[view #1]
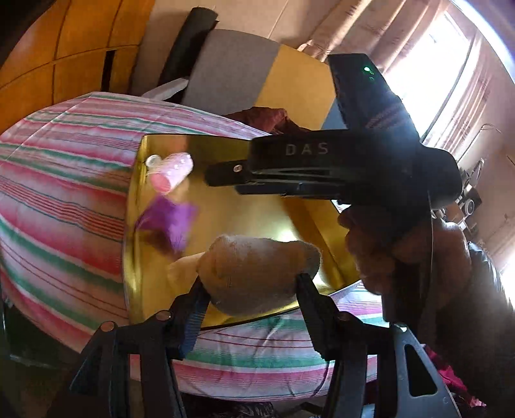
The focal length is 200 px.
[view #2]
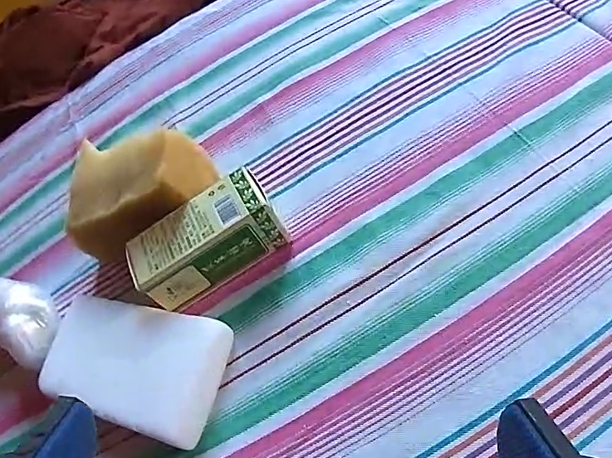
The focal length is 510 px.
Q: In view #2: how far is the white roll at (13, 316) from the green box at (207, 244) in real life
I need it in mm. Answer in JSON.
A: {"value_mm": 118}
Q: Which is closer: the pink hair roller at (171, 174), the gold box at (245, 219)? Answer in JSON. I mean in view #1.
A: {"value": "pink hair roller"}
